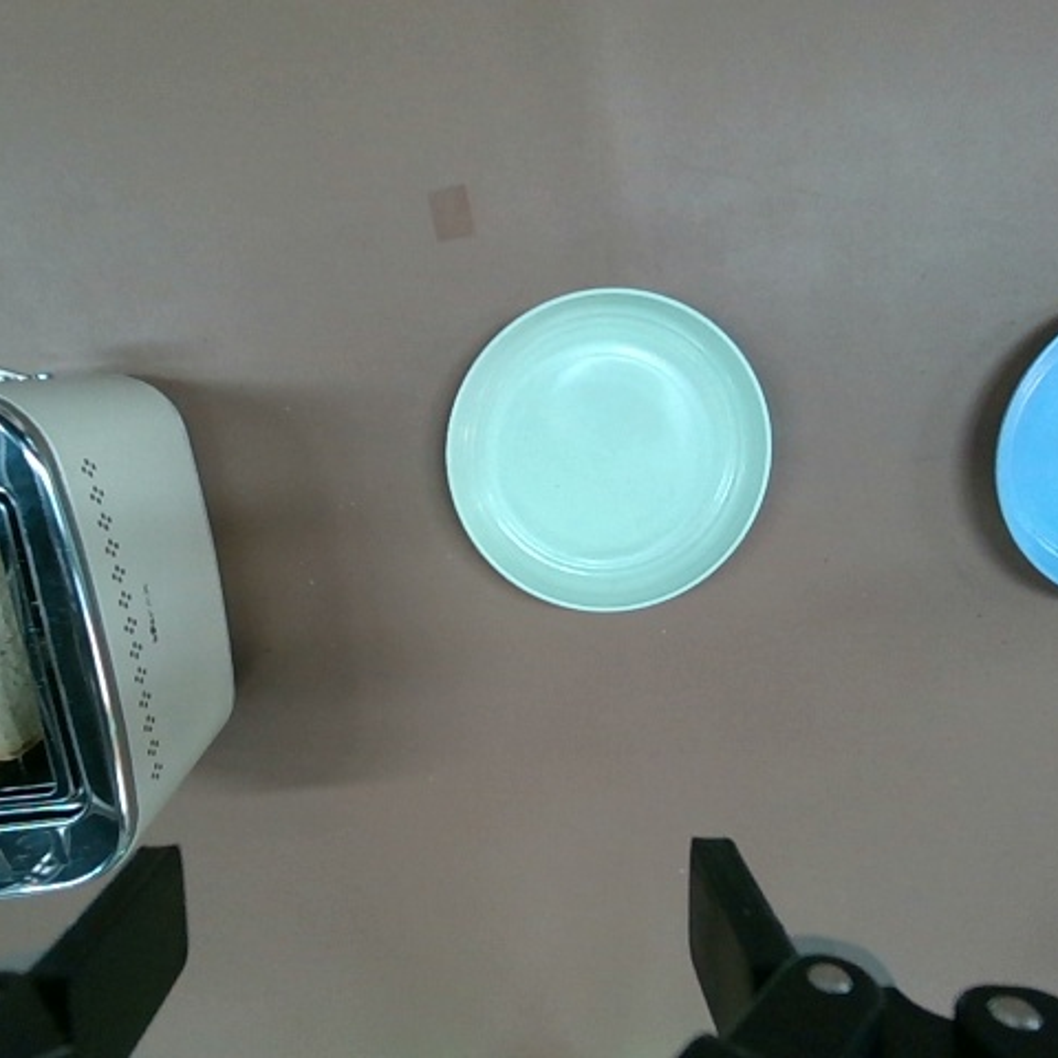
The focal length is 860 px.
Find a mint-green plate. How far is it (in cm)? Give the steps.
Pixel: (609, 446)
Endpoints: (448, 449), (770, 449)
Size in pixels = 770 - 448 = 322 px
True size ~ 19.9 cm
Distance = focal length * true size / size in pixels = 860 * 19.9 / 322 = 53.1 cm
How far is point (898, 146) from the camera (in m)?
0.505
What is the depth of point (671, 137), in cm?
50.6
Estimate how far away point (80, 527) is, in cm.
38.7
